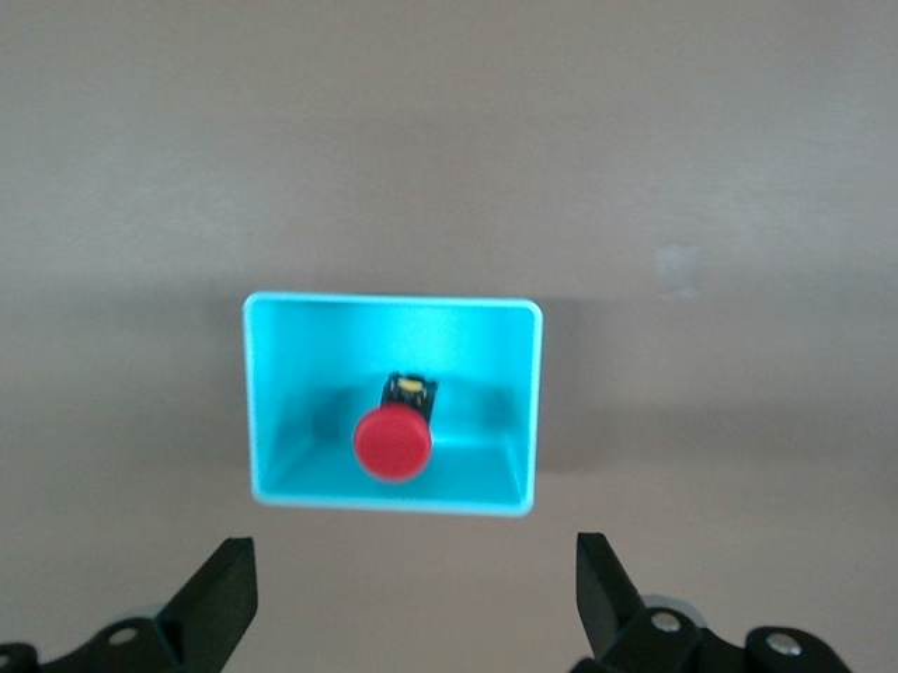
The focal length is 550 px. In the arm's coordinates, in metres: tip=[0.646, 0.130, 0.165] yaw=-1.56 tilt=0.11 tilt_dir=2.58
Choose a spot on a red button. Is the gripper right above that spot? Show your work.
Red button: at (390, 442)
Spot straight below the gripper: (453, 393)
Gap right in the picture ≈ -0.025 m
Gap up in the picture ≈ -0.002 m
Picture right, in the arm's axes = (cos(yaw), sin(yaw)) = (cos(-1.56), sin(-1.56)) = (0.011, -1.000)
Picture up, in the arm's axes = (-sin(yaw), cos(yaw)) = (1.000, 0.011)
Move = gap right * picture right + gap up * picture up = -0.025 * (0.011, -1.000) + (-0.002) * (1.000, 0.011) = (-0.002, 0.025) m
Target = tip + move = (0.646, 0.130) + (-0.002, 0.025) = (0.644, 0.155) m
Distance to move = sqrt((-0.002)^2 + 0.025^2) = 0.025 m
Lined up (within 0.02 m)? 0.025 >= 0.02, so no
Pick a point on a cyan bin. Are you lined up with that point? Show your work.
Cyan bin: at (282, 422)
Spot straight below the gripper: (453, 393)
Gap right in the picture ≈ -0.092 m
Gap up in the picture ≈ -0.006 m
Picture right, in the arm's axes = (cos(yaw), sin(yaw)) = (cos(-1.56), sin(-1.56)) = (0.011, -1.000)
Picture up, in the arm's axes = (-sin(yaw), cos(yaw)) = (1.000, 0.011)
Move = gap right * picture right + gap up * picture up = -0.092 * (0.011, -1.000) + (-0.006) * (1.000, 0.011) = (-0.007, 0.092) m
Target = tip + move = (0.646, 0.130) + (-0.007, 0.092) = (0.639, 0.222) m
Distance to move = sqrt((-0.007)^2 + 0.092^2) = 0.092 m
Lined up (within 0.02 m)? 0.092 >= 0.02, so no
